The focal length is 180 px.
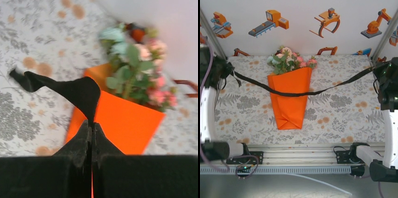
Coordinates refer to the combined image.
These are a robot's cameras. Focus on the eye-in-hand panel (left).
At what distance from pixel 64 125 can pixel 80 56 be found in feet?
0.649

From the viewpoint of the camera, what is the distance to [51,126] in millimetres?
460

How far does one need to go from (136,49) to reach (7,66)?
33.5 cm

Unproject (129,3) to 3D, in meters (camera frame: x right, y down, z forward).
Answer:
(0.090, -0.276, 0.537)

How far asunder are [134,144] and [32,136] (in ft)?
0.944

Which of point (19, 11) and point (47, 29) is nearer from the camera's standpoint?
point (19, 11)

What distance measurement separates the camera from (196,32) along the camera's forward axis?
53.6 cm

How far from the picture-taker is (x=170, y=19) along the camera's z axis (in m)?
0.532

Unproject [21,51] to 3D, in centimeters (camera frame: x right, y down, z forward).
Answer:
(-18.4, -11.4, 42.5)

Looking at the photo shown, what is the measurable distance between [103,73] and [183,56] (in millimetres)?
296

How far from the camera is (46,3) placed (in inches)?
18.35

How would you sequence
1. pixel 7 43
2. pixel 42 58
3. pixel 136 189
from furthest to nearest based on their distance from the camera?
pixel 42 58 → pixel 7 43 → pixel 136 189

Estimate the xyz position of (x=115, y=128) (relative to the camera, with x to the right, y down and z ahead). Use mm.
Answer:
(44, 82, 504)

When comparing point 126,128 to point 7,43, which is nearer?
point 7,43

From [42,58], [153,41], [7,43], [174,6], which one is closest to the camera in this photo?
[7,43]

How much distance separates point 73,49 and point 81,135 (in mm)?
433

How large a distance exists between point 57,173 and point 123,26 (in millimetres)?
599

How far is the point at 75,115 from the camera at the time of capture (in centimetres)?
48.6

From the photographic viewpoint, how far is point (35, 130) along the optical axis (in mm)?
437

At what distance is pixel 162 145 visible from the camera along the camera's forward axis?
2.335 feet

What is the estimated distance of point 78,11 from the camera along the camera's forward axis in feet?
1.707

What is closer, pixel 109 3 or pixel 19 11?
pixel 19 11

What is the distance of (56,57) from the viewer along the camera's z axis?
0.476 m
